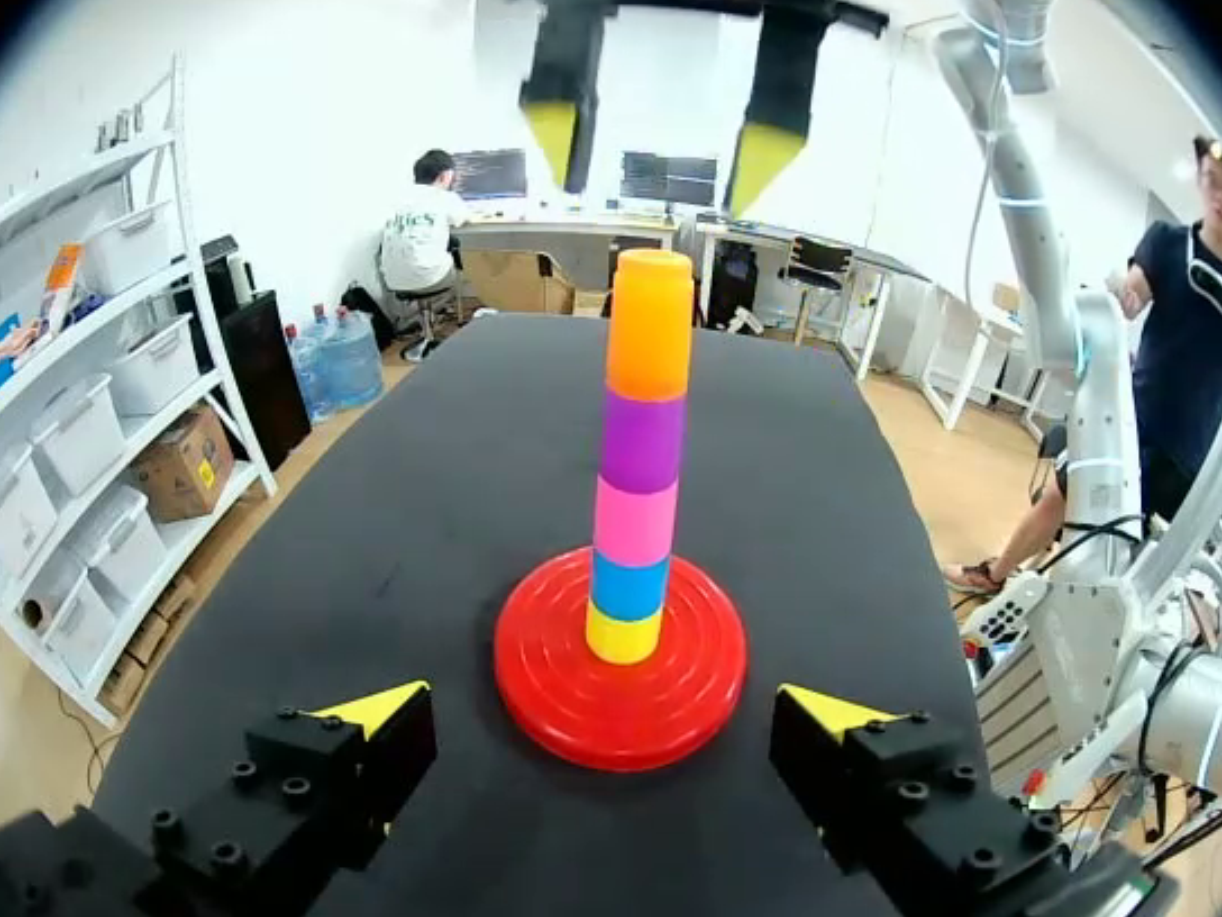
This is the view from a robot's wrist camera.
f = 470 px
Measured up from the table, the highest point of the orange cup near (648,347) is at 25.2 cm.
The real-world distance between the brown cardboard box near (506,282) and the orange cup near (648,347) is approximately 177.8 cm.
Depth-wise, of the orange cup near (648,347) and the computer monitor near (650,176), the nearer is the orange cup.
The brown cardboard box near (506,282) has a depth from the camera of 167.0 cm.
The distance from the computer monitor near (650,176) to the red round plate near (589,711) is 293.9 cm.
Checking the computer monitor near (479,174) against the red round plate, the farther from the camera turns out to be the computer monitor.
